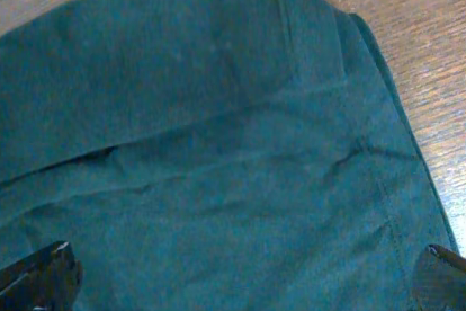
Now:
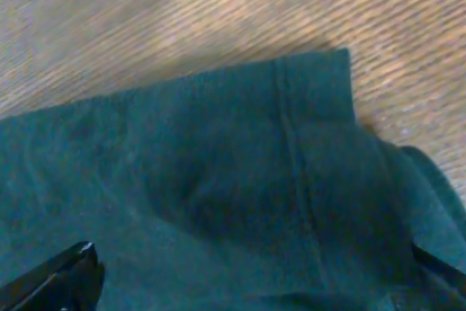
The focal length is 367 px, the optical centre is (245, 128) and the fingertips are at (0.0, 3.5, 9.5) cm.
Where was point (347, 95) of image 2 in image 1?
out of view
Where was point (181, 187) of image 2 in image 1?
[213, 32]
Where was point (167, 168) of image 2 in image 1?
[203, 21]
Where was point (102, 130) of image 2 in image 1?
[157, 1]
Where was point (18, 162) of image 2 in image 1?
[93, 26]
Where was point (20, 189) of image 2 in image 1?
[94, 44]
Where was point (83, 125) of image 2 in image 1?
[140, 0]
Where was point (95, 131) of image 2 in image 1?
[151, 2]
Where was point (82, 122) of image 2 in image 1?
out of view
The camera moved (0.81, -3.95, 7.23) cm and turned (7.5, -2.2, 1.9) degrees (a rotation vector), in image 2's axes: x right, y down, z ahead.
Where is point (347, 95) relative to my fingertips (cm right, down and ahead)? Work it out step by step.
In image 1: out of view, so can't triangulate
Depth ~ 11.5 cm
Right of the camera = (x - centre x) * depth / focal length = (347 - 245) * 11.5 / 367 = 3.2 cm
Down from the camera = (y - centre y) * depth / focal length = (95 - 128) * 11.5 / 367 = -1.0 cm
From the fingertips = (right, down, depth) - fingertips = (3.2, -1.0, 11.5) - (0.0, 3.5, 9.5) = (3.2, -4.5, 2.0) cm
Between the fingers? no
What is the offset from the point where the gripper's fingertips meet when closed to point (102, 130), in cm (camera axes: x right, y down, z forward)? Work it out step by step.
In image 1: (157, 1)
Lens distortion: small
Corrected for the turn = (157, 1) rotated by (-7.5, 2.2, -1.9) degrees = (171, 56)
Parallax in y = 56 - 130 = -74 px
Pixels from centre = 56 - 128 = -72 px
Depth = (focal length * move down - pixels from centre * move ahead) / parallax = (367 * (-3.95) - (-72) * 7.23) / (-74) = (-1449.65 - (-520.56)) / (-74) = -929.09 / (-74) = 12.6 cm
Right of the camera = (x - centre x) * depth / focal length = (102 - 245) * 12.6 / 367 = -4.9 cm
Down from the camera = (y - centre y) * depth / focal length = (130 - 128) * 12.6 / 367 = 0.1 cm
From the fingertips = (right, down, depth) - fingertips = (-4.9, 0.1, 12.6) - (0.0, 3.5, 9.5) = (-4.9, -3.4, 3.1) cm
Between the fingers? no
